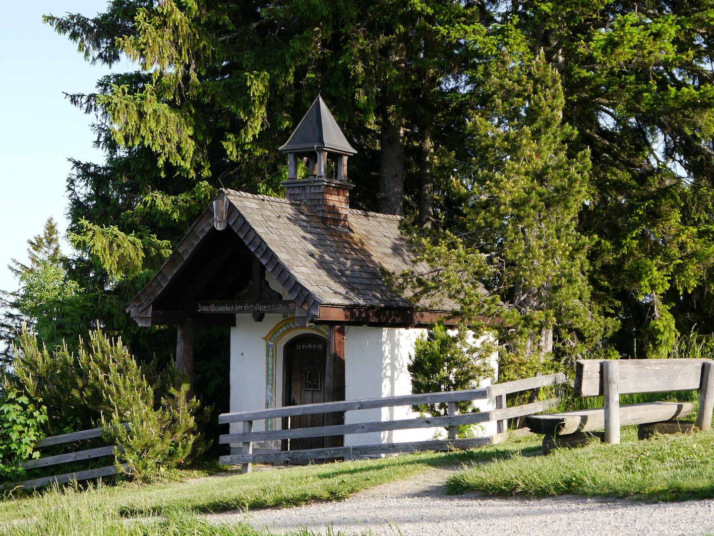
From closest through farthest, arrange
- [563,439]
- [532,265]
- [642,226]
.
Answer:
[563,439] < [532,265] < [642,226]

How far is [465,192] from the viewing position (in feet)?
44.9

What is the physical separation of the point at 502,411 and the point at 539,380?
1111 mm

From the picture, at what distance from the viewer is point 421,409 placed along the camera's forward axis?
1260 centimetres

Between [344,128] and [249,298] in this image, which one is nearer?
[249,298]

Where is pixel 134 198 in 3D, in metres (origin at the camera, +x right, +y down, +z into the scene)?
(-6.23, -1.94, 21.11)

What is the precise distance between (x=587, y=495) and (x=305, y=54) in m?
15.0

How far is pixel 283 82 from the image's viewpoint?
1962 centimetres

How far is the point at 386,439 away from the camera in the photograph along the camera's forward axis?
549 inches

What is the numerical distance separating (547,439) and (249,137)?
509 inches

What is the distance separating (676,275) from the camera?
18.8 meters

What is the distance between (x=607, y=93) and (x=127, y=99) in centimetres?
1173

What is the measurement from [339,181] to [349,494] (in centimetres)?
839

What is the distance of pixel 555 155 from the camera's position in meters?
14.5

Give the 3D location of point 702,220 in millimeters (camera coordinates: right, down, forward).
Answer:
(8525, -1169, 18918)

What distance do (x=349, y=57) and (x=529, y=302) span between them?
8.28m

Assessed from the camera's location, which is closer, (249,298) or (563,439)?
(563,439)

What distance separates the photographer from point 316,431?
11.8 m

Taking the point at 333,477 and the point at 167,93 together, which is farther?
the point at 167,93

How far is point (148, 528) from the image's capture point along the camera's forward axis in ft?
22.1

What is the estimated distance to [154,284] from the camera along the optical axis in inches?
553

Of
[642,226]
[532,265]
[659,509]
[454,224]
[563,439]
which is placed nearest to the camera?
[659,509]

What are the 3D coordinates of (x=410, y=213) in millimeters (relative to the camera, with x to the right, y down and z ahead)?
(1686, -1720, 24072)
